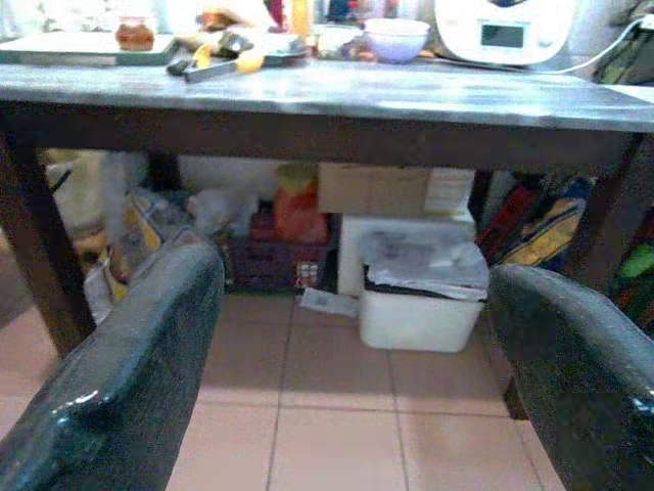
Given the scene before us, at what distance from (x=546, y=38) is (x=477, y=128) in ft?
1.478

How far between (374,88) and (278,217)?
24.76 inches

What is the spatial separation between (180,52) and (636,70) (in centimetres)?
107.2

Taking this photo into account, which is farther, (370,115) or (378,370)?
(378,370)

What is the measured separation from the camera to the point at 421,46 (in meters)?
0.882

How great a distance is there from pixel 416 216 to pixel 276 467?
2.335 ft

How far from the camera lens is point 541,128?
59.0 cm

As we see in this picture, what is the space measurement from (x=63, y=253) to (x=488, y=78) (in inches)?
33.93

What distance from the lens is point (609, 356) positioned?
63mm

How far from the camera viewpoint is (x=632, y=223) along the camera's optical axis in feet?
2.199

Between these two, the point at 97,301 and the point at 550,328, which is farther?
the point at 97,301

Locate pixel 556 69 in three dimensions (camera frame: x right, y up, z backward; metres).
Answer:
(0.489, 0.379, -0.900)

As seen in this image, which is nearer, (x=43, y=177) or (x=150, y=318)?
(x=150, y=318)

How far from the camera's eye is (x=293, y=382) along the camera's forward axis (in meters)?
1.013

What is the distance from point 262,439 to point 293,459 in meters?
0.082

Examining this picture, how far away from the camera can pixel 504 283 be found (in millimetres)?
96

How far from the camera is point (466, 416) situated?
0.955m

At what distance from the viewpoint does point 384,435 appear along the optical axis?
0.913m

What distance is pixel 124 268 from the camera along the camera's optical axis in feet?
3.636

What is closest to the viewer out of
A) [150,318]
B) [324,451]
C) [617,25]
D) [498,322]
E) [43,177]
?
[150,318]

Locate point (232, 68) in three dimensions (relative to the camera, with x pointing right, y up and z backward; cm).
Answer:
(-16.0, 28.5, -67.3)

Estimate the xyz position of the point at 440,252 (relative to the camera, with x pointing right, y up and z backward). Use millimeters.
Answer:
(276, -21, -1046)

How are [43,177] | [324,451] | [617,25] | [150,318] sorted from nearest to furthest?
[150,318]
[43,177]
[324,451]
[617,25]
